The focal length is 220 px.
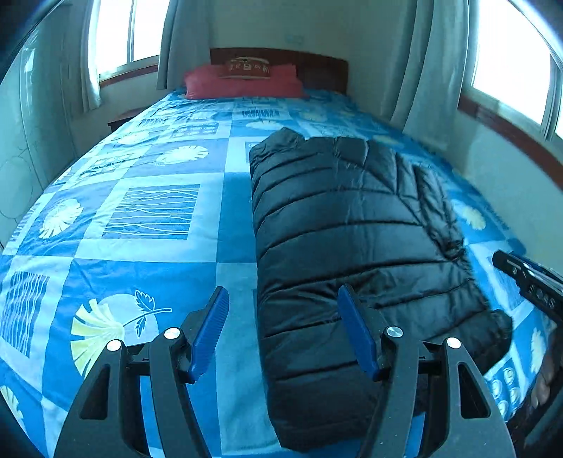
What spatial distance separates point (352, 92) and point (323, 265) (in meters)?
1.77

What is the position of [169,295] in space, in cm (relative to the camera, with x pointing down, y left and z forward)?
(6.9, 13.3, 21.9)

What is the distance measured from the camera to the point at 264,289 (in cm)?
19.1

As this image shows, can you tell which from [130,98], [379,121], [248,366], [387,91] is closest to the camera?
[248,366]

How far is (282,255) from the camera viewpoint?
0.20 meters

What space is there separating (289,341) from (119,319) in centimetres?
19.6

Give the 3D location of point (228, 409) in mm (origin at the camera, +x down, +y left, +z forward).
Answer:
(158, 50, 143)

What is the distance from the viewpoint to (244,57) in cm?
111.2

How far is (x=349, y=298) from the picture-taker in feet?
0.33

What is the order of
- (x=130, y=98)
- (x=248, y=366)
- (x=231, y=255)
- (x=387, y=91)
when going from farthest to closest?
(x=130, y=98)
(x=387, y=91)
(x=231, y=255)
(x=248, y=366)

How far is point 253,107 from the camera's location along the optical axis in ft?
2.80

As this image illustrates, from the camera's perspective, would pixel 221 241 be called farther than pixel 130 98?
No

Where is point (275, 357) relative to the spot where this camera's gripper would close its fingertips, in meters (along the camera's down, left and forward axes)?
(0.058, 0.006, 0.015)

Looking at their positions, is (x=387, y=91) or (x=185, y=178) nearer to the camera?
(x=185, y=178)

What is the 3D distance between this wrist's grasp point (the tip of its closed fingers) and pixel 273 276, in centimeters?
6.3

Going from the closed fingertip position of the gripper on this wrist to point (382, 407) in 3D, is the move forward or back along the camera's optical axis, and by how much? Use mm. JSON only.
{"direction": "back", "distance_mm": 89}

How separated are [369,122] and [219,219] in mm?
991

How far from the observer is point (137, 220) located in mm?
291

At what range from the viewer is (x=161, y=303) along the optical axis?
0.688 ft

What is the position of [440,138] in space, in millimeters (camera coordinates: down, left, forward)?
(-370, -596, 597)

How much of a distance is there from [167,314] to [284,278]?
13.9 cm

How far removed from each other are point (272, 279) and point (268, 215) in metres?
0.08

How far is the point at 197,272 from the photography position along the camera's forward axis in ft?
0.81

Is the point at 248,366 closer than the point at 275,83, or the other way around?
the point at 248,366

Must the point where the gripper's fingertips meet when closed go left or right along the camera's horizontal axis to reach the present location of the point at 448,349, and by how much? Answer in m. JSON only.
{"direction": "right", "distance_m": 0.062}

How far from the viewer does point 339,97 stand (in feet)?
4.42

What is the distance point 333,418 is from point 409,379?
0.10 metres
